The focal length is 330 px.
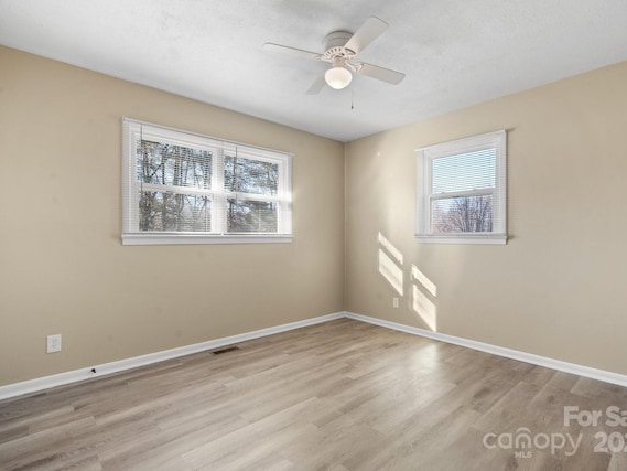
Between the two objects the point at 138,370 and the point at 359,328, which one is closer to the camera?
the point at 138,370

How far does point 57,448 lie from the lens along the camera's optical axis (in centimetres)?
195

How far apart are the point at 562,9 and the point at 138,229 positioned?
3.66 m

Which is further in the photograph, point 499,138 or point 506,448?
point 499,138

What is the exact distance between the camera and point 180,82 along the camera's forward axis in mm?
3131

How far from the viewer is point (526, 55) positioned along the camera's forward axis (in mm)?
2570

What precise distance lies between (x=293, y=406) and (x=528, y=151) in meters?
3.10

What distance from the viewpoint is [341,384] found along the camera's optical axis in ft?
8.85

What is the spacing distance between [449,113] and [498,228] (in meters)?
1.44

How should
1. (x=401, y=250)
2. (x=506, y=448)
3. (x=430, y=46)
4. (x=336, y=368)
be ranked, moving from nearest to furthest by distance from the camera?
(x=506, y=448)
(x=430, y=46)
(x=336, y=368)
(x=401, y=250)

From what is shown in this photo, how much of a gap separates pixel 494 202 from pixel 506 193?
0.16m

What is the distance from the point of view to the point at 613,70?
267cm

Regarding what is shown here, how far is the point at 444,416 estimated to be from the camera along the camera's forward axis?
7.19ft

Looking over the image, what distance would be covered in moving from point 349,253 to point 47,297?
11.4ft

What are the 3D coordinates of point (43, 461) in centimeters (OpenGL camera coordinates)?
(-144, -121, -184)

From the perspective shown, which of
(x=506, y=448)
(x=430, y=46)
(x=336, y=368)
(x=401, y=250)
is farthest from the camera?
(x=401, y=250)

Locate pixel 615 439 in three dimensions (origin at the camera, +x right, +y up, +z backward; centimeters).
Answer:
(179, -121, -192)

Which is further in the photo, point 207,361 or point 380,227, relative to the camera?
point 380,227

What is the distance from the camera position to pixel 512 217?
10.7ft

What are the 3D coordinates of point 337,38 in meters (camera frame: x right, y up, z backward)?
(0.17, 1.37, -2.31)

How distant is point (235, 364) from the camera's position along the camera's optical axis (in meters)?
3.15

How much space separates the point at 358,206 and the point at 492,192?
72.8 inches

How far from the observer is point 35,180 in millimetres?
2687
